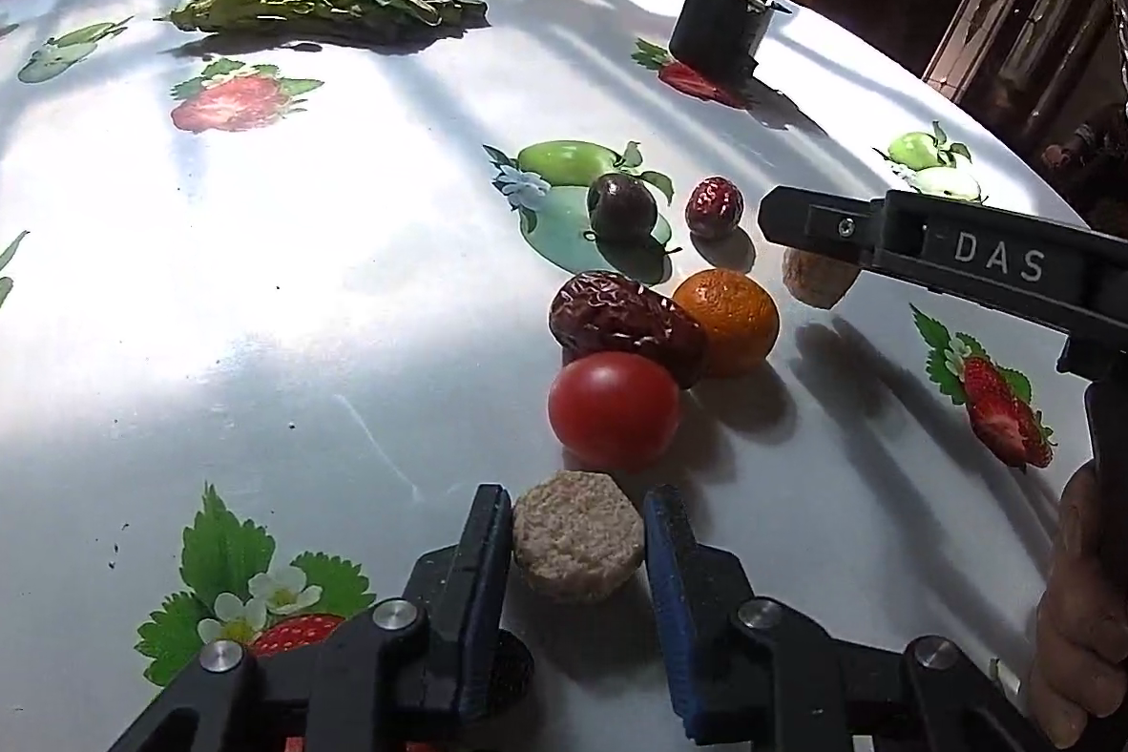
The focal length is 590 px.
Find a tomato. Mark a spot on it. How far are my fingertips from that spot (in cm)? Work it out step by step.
Where the fingertips would meet: pixel (576, 500), depth ~ 13.1 cm
Tomato: pixel (615, 405), depth ~ 13.4 cm
Forward = object depth - fingertip depth = 13.4 - 13.1 = 0.3 cm
Right of the fingertips ~ 0.9 cm
Down from the fingertips ~ -2.2 cm
Total distance = sqrt(forward**2 + right**2 + down**2) = sqrt(0.3**2 + 0.9**2 + (-2.2)**2) = 2.4 cm
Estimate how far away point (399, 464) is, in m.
0.136
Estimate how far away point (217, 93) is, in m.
0.222
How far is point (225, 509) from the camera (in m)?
0.116
